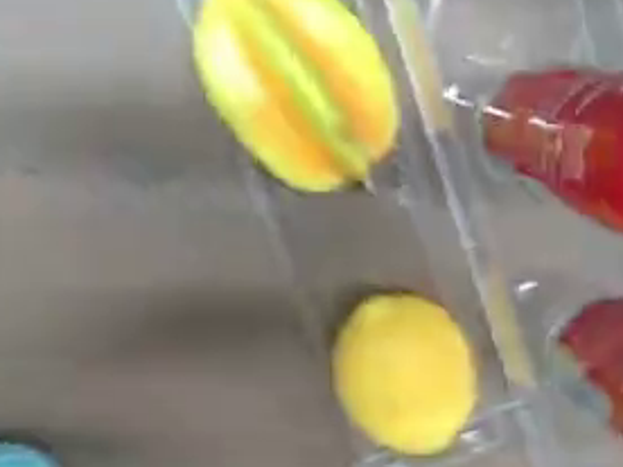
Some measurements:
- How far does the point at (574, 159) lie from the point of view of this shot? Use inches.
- Looks like 11.3 inches.
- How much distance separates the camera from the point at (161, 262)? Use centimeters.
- The point at (161, 262) sits about 42.8 centimeters away.
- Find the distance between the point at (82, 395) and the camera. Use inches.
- I'd say 17.2 inches.
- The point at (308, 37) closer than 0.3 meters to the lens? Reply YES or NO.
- NO
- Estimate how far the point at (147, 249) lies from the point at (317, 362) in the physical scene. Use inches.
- I'd say 4.2 inches.
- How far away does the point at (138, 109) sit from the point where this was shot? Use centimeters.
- It's about 40.9 centimeters away.
